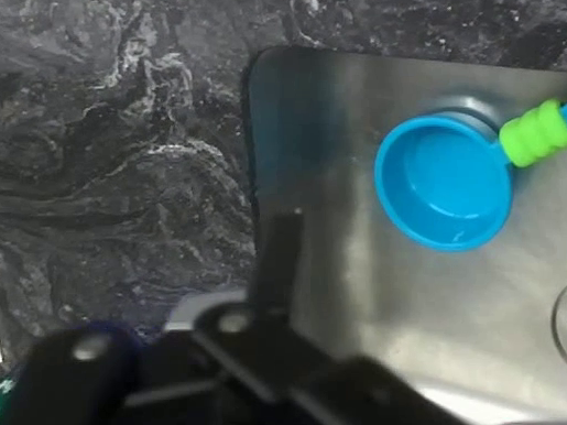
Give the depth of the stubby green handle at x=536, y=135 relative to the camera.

58.2 cm

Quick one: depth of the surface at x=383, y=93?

67.8 cm

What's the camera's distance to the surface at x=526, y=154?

59.8 cm

